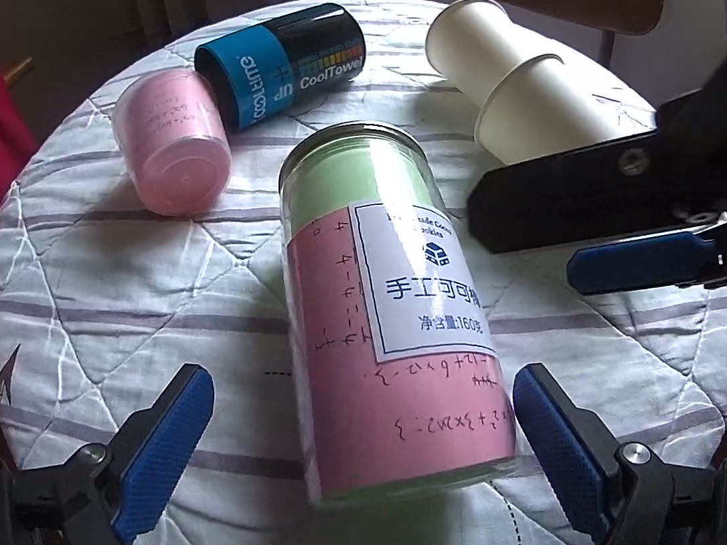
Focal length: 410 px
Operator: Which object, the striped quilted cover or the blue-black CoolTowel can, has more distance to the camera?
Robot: blue-black CoolTowel can
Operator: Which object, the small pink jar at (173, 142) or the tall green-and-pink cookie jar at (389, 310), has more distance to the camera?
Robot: small pink jar
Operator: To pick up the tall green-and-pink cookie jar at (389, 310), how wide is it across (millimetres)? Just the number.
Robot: 57
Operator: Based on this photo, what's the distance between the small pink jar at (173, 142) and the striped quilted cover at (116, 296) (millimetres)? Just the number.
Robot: 80
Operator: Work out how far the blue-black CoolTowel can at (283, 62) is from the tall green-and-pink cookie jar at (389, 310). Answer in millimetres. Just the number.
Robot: 186
